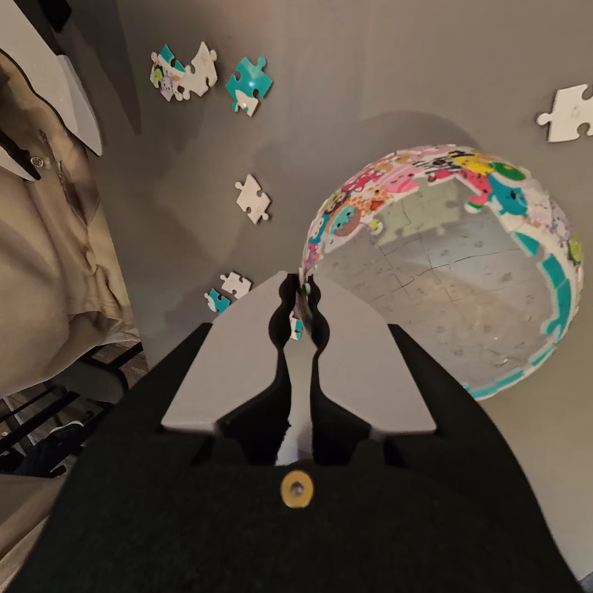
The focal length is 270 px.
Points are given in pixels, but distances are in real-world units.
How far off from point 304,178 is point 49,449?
2.821m

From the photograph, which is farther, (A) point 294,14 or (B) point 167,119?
(B) point 167,119

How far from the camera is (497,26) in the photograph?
0.147 metres

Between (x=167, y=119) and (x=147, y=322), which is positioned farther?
(x=147, y=322)

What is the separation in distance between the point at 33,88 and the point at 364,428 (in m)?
0.257

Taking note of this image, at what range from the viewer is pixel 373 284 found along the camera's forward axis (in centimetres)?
10.7

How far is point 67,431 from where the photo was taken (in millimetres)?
2418

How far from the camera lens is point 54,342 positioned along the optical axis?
1.192 feet

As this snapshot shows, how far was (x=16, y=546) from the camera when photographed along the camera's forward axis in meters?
0.155

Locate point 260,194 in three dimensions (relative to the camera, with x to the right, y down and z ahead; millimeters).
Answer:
(-31, -88, 238)

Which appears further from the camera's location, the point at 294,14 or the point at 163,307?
the point at 163,307

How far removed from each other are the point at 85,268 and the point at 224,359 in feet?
1.394

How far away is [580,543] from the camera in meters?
0.264

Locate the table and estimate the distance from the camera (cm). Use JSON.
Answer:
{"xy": [362, 61], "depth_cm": 17.4}

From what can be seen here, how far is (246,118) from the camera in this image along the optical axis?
0.216m

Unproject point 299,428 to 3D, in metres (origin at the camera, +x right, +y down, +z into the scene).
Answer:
(0.004, 0.171, 0.352)

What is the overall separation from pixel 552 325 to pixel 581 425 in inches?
8.09

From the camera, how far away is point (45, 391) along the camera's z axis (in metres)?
2.547
